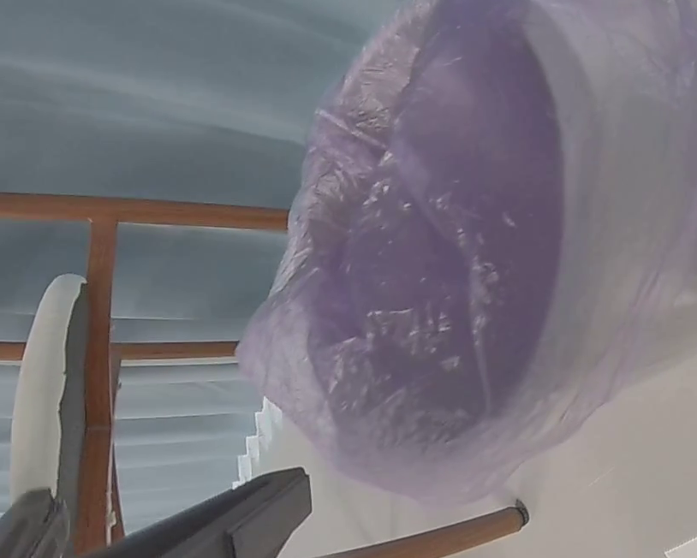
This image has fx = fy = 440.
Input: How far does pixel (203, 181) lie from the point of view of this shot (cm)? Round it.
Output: Its depth is about 70 cm.
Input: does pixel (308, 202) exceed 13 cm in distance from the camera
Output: yes
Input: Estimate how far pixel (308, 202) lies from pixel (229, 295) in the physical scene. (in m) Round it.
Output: approx 0.59 m
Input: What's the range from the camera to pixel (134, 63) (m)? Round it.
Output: Its depth is about 0.53 m.
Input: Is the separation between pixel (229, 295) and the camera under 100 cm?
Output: yes
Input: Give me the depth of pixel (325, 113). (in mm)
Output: Maybe 261 mm.
